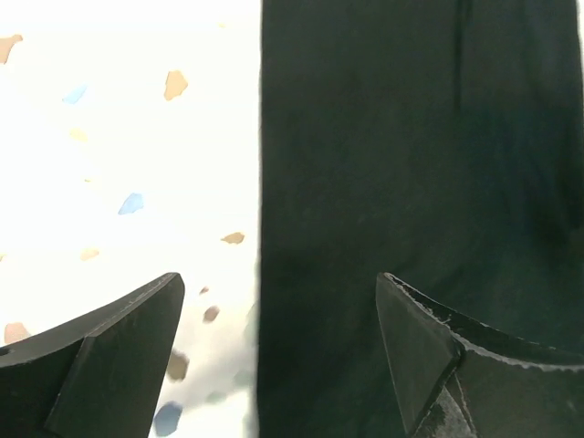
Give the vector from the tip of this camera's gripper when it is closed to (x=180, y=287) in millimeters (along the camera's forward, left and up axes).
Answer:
(-6, 39, -2)

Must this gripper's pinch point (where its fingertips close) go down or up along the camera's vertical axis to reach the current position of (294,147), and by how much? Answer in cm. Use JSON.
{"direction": "up", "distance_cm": 6.5}

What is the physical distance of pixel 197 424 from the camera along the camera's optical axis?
0.17 metres

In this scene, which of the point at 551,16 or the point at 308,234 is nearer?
the point at 308,234

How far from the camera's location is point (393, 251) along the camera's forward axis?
0.21 meters

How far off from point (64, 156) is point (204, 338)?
10.7 cm

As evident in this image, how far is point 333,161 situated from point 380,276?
85 millimetres

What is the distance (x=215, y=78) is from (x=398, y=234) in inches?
5.33

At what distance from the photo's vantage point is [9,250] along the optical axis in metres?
0.15

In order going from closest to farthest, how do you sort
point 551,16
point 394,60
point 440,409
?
1. point 440,409
2. point 394,60
3. point 551,16

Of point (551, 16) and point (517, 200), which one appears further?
point (551, 16)

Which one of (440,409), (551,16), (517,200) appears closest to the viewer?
(440,409)

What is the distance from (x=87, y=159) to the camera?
16.4cm

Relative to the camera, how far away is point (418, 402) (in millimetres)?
97

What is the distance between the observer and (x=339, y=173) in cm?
20.3

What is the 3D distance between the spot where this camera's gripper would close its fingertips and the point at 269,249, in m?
0.04

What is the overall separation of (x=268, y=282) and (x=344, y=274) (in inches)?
1.71

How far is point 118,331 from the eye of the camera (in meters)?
0.09

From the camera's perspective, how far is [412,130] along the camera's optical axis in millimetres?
221

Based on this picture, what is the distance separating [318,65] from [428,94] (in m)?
0.08

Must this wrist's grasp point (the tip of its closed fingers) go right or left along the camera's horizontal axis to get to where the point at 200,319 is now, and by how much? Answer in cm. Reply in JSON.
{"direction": "left", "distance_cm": 4.0}

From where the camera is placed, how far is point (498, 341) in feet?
0.26

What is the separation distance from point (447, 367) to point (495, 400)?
1.9cm

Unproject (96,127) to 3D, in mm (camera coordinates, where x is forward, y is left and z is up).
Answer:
(166, 95, 45)

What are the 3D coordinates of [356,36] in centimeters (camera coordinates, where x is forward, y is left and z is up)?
(21.3, -3.5, 11.2)

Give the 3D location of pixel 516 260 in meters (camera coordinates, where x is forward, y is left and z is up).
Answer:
(0.241, -0.150, -0.026)

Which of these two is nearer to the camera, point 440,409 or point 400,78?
point 440,409
